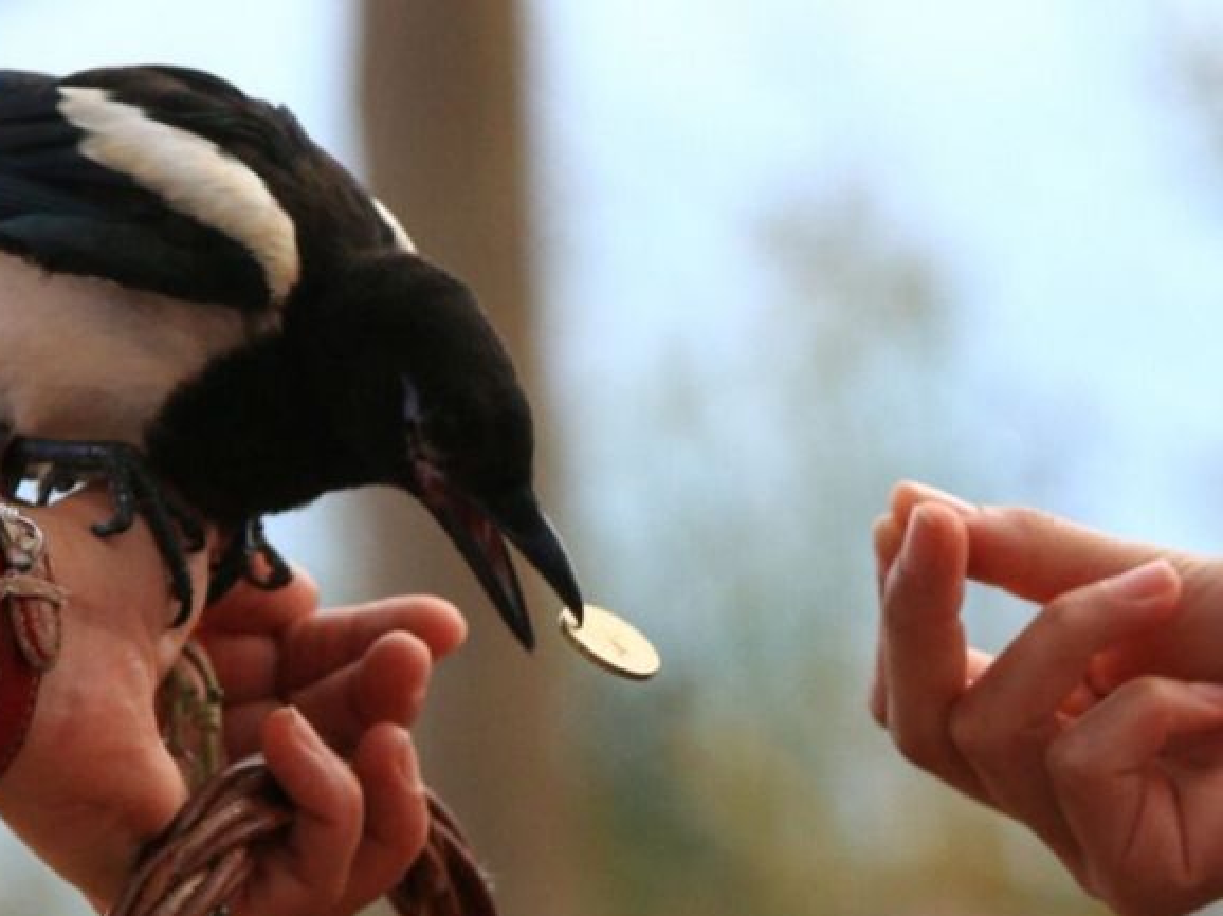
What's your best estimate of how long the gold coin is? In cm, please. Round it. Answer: 2 cm
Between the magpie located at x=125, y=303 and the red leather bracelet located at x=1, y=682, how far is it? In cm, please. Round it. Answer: 15 cm
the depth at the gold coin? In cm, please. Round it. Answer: 71 cm
